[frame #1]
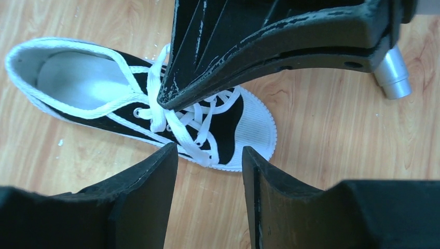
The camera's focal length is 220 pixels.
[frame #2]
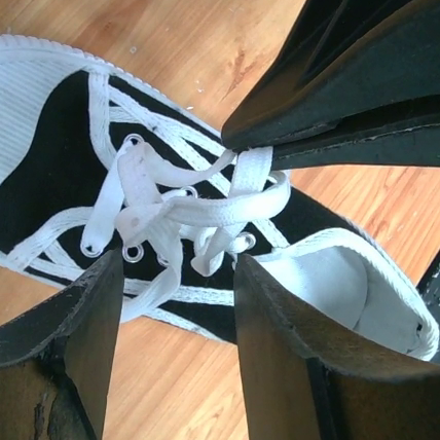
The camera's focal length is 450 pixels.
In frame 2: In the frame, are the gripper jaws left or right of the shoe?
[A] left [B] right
B
